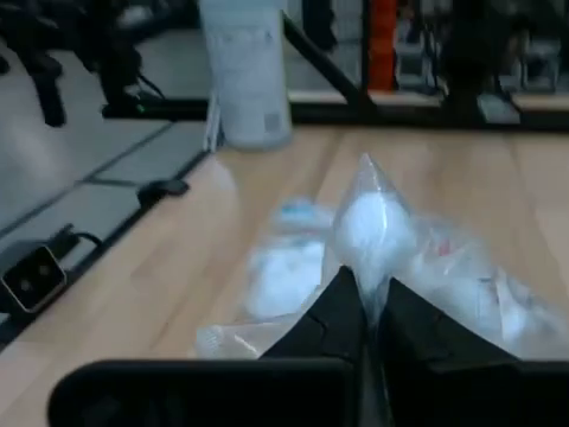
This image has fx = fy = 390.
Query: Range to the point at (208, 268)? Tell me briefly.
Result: Looks like 355 mm.
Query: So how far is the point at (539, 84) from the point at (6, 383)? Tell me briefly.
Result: About 2258 mm, straight-line.
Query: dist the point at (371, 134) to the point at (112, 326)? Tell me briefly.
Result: Best guess: 431 mm.
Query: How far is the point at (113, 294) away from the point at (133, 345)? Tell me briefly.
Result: Roughly 67 mm in a straight line.
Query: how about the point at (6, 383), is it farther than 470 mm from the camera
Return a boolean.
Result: false
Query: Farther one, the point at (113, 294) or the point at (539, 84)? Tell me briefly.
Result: The point at (539, 84).
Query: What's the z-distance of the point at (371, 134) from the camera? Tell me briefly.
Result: Close to 576 mm.
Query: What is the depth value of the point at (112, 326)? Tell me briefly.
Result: Close to 310 mm.
